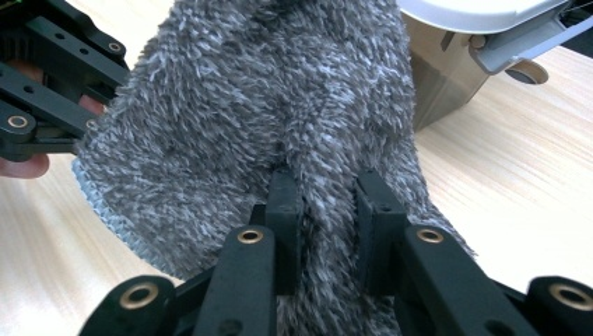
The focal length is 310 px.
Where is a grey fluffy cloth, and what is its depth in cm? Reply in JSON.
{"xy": [269, 87], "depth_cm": 9.5}
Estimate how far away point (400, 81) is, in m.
0.10
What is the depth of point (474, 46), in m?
0.18
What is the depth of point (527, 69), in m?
0.36
